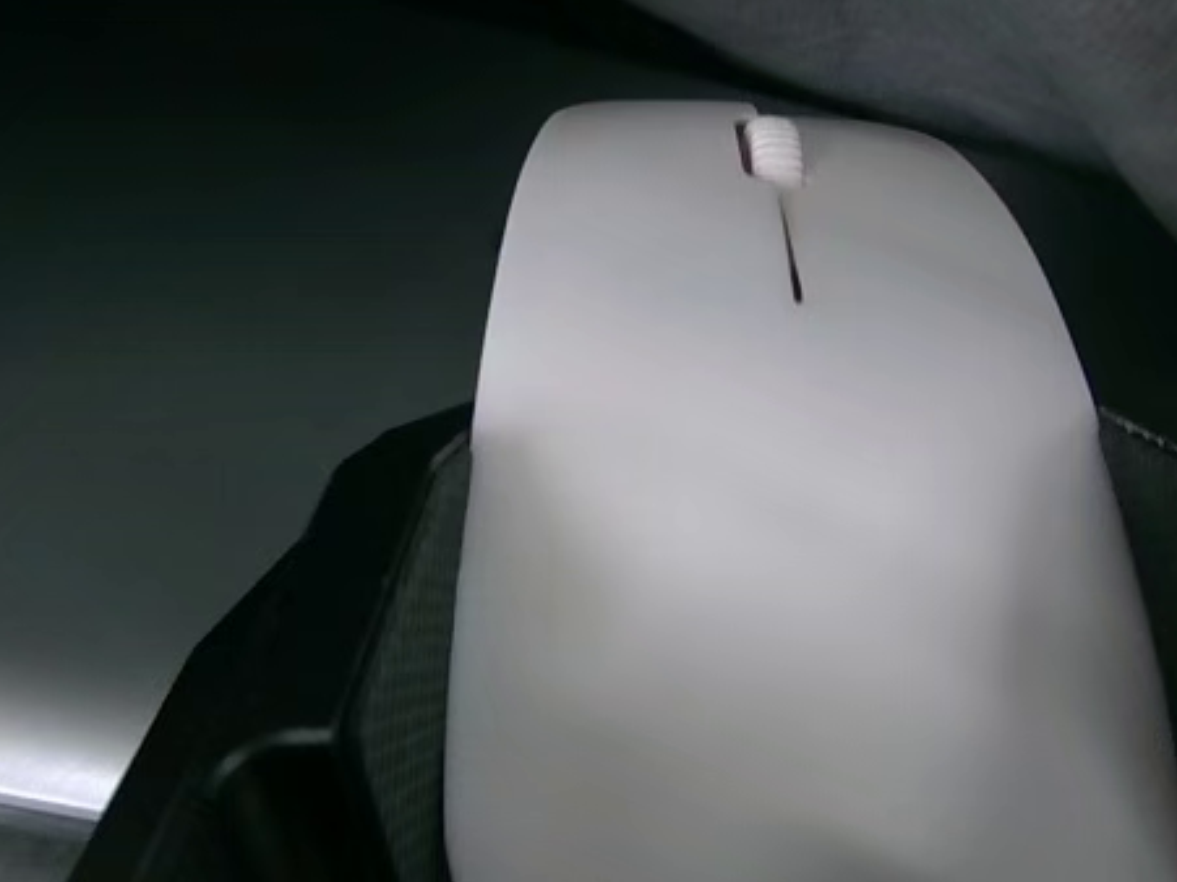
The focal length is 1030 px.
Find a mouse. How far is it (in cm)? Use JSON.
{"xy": [805, 679], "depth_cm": 7.0}
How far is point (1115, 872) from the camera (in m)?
0.070
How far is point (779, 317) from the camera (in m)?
0.091
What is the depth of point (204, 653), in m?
0.062
